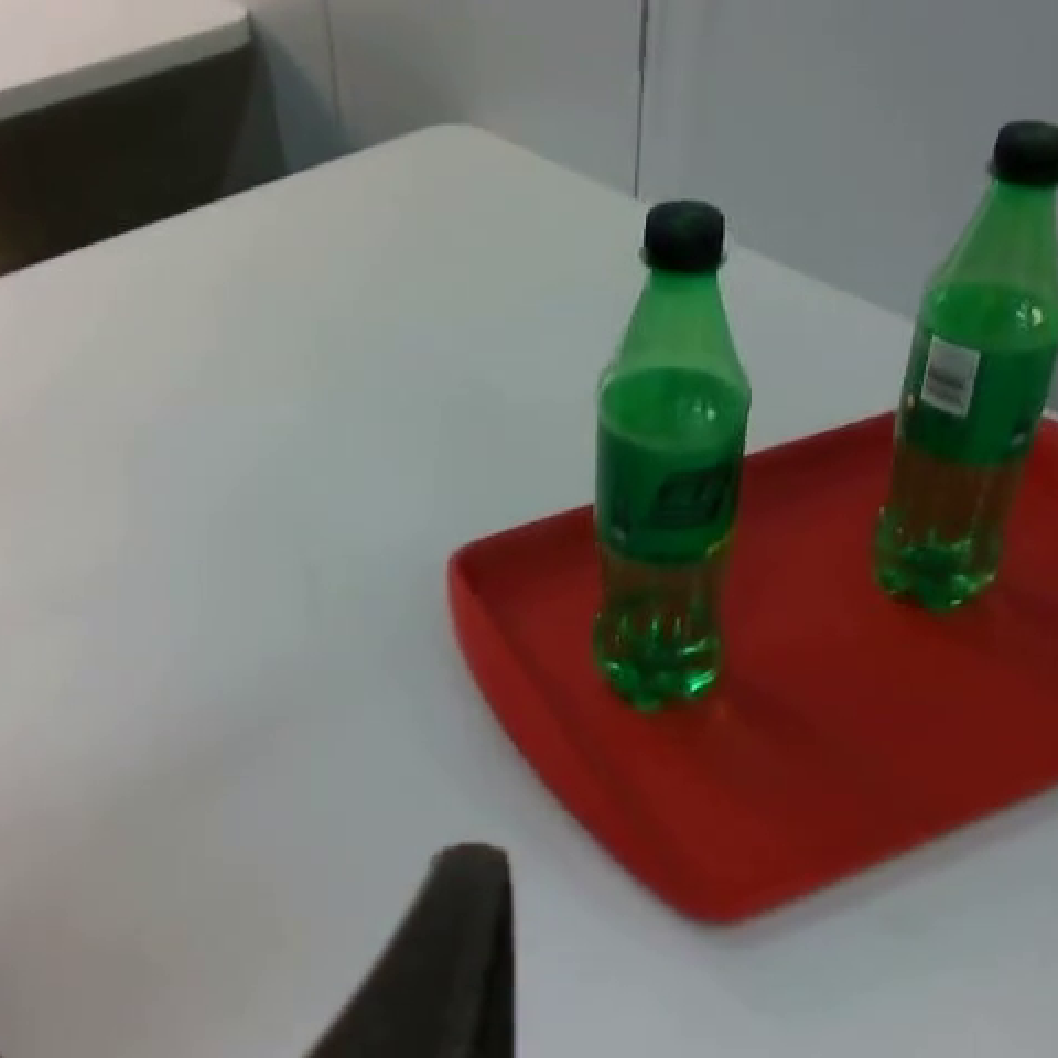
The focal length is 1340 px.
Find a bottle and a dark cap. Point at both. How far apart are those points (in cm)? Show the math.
Bottle: at (992, 318), depth ≈ 57.2 cm
Dark cap: at (684, 236), depth ≈ 48.9 cm
Offset across the image ≈ 14.0 cm
Depth offset = 57.2 - 48.9 = 8.3 cm
Total distance = √(offset across the image² + depth offset²) = √(14.0² + 8.3²) = 16.3 cm
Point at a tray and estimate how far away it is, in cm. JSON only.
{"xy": [865, 726], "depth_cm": 61.7}
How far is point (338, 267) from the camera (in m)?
0.972
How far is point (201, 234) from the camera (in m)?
1.014
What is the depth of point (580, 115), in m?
1.063
